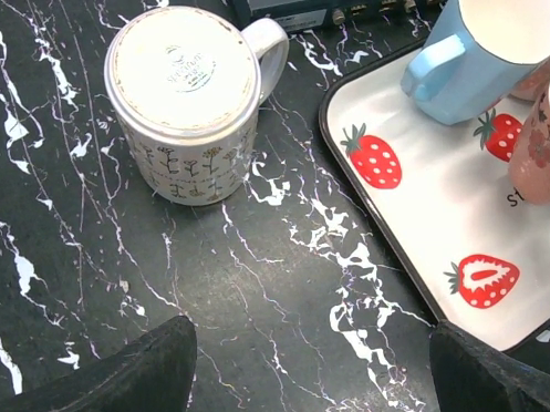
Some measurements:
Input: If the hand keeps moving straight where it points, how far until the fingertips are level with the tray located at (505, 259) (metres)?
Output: 0.189m.
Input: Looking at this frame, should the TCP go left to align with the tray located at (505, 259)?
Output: No.
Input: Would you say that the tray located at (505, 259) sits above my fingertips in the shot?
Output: Yes.
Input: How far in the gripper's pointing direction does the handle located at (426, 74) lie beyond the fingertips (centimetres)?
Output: 22.4cm.
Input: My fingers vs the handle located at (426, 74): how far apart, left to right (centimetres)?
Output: 7.4cm to the right.
